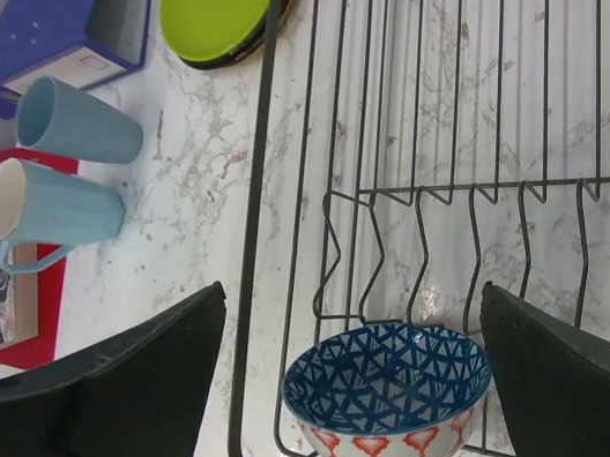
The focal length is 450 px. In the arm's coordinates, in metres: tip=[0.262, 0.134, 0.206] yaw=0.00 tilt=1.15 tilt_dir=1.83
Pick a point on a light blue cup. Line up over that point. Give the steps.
Light blue cup: pixel (39, 204)
Where the gripper would land: (492, 313)
Offset right in the picture ~ -0.401 m
Offset up in the picture ~ 0.111 m
Picture right, in the arm's axes = (cos(yaw), sin(yaw)) = (cos(0.00), sin(0.00)) = (1.000, 0.000)
Picture up, in the arm's axes = (-sin(yaw), cos(yaw)) = (0.000, 1.000)
Move = offset right * picture right + offset up * picture up = -0.401 * (1.000, 0.000) + 0.111 * (0.000, 1.000) = (-0.401, 0.111) m
Target = tip + move = (0.262, 0.134) + (-0.401, 0.111) = (-0.139, 0.245) m
Length of the move = sqrt((-0.401)**2 + 0.111**2) = 0.416 m
Lined up before the move (within 0.02 m)? 0.416 >= 0.02, so no
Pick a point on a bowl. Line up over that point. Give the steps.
Bowl: pixel (386, 397)
Where the gripper would land: (492, 313)
Offset right in the picture ~ -0.064 m
Offset up in the picture ~ -0.054 m
Picture right, in the arm's axes = (cos(yaw), sin(yaw)) = (cos(0.00), sin(0.00)) = (1.000, 0.000)
Picture up, in the arm's axes = (-sin(yaw), cos(yaw)) = (0.000, 1.000)
Move = offset right * picture right + offset up * picture up = -0.064 * (1.000, 0.000) + (-0.054) * (0.000, 1.000) = (-0.064, -0.054) m
Target = tip + move = (0.262, 0.134) + (-0.064, -0.054) = (0.198, 0.080) m
Length of the move = sqrt((-0.064)**2 + (-0.054)**2) = 0.084 m
Lined up before the move (within 0.02 m)? 0.084 >= 0.02, so no
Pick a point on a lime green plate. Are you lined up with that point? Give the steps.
Lime green plate: pixel (214, 7)
Where the gripper would land: (492, 313)
Offset right in the picture ~ -0.249 m
Offset up in the picture ~ 0.314 m
Picture right, in the arm's axes = (cos(yaw), sin(yaw)) = (cos(0.00), sin(0.00)) = (1.000, 0.000)
Picture up, in the arm's axes = (-sin(yaw), cos(yaw)) = (0.000, 1.000)
Move = offset right * picture right + offset up * picture up = -0.249 * (1.000, 0.000) + 0.314 * (0.000, 1.000) = (-0.249, 0.314) m
Target = tip + move = (0.262, 0.134) + (-0.249, 0.314) = (0.013, 0.448) m
Length of the move = sqrt((-0.249)**2 + 0.314**2) = 0.401 m
Lined up (within 0.02 m)? 0.401 >= 0.02, so no
